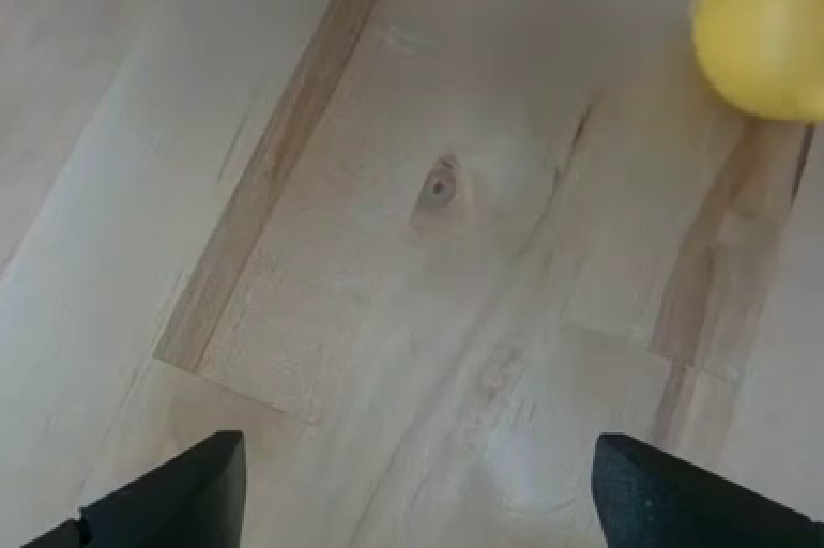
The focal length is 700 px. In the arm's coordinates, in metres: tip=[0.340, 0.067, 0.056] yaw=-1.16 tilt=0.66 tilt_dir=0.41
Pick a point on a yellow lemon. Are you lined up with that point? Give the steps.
Yellow lemon: pixel (801, 31)
Going straight down, the gripper lands at: (404, 496)
Error right in the image ~ 0.087 m
Error up in the image ~ 0.095 m
Image right, in the arm's axes = (cos(yaw), sin(yaw)) = (cos(-1.16), sin(-1.16)) = (0.399, -0.917)
Image up, in the arm's axes = (-sin(yaw), cos(yaw)) = (0.917, 0.399)
Move = error right * image right + error up * image up = 0.087 * (0.399, -0.917) + 0.095 * (0.917, 0.399) = (0.122, -0.042) m
Target = tip + move = (0.340, 0.067) + (0.122, -0.042) = (0.462, 0.025) m
Distance to move = sqrt(0.122**2 + (-0.042)**2) = 0.129 m
Lined up (within 0.02 m)? 0.129 >= 0.02, so no
